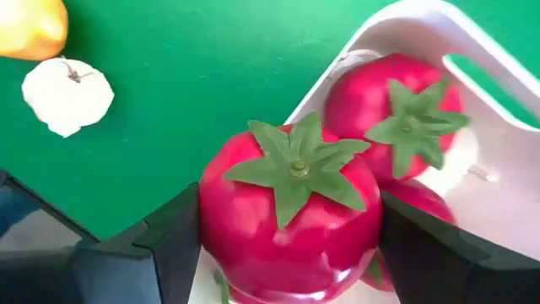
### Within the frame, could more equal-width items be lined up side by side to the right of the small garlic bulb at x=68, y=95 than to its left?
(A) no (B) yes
B

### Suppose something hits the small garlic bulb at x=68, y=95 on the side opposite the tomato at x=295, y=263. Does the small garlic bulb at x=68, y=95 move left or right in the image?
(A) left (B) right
B

